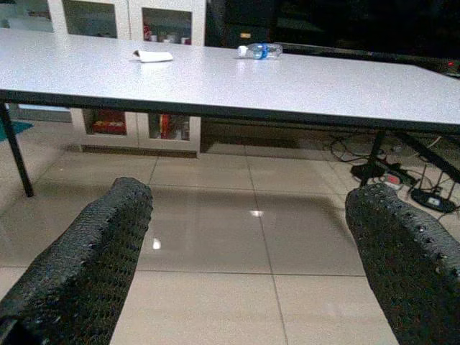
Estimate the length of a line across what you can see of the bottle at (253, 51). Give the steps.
Physical span ≈ 14.3 cm
Edge pixels: (238, 51), (282, 51)
Span in pixels = 282 − 238 = 44 px
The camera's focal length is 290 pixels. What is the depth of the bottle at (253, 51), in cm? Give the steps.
Distance = focal length × physical span / span in pixels = 290 × 14.3 / 44 = 94.2 cm
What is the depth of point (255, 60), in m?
0.890
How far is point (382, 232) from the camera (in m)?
0.080
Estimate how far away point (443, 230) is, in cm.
6.8
